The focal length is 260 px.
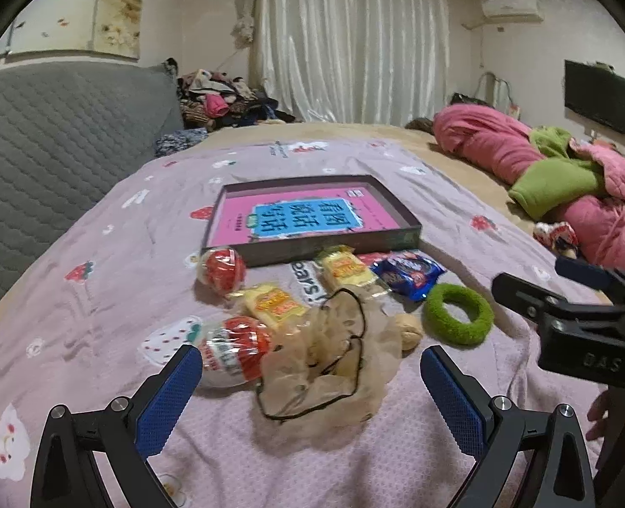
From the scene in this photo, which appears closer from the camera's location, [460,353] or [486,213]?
[460,353]

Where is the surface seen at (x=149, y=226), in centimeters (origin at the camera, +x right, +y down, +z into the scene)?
(-29.8, -5.4, 41.2)

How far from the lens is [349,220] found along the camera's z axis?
41.9 centimetres

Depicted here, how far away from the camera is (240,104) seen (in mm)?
1687

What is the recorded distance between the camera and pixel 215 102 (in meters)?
1.51

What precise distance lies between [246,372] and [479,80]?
3915mm

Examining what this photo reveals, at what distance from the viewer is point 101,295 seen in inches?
10.21

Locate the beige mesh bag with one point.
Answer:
[326,362]

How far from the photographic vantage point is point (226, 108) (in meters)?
1.52

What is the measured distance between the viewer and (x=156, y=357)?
197 millimetres

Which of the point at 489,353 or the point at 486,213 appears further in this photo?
the point at 486,213

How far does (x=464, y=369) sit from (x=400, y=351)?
7.8 centimetres

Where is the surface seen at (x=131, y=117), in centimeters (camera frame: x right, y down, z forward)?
(-79.2, -61.8, 82.8)

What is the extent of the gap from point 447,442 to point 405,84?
10.369 feet

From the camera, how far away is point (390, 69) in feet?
7.30

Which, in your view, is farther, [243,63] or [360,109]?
[360,109]

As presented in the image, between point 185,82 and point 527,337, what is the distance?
2351 mm

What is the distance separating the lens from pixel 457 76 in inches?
91.18
